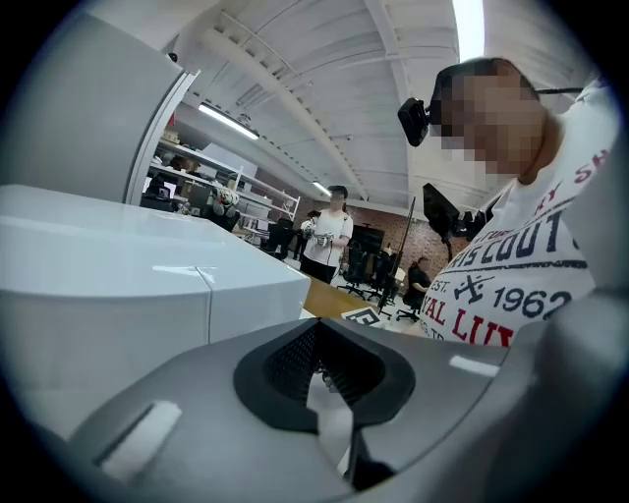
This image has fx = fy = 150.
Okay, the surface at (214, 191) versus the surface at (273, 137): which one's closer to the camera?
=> The surface at (214, 191)
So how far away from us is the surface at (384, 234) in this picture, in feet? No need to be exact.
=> Around 15 ft
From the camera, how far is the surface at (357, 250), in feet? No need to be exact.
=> Around 11 ft
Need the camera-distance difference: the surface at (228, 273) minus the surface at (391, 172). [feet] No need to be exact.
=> Around -10 ft
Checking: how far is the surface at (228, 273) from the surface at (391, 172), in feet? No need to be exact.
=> Around 13 ft
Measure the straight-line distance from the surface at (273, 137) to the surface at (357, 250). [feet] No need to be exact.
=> Around 11 ft
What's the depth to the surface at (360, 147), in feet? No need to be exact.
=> Around 8 ft
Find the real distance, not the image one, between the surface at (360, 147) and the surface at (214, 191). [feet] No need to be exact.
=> Around 9 ft
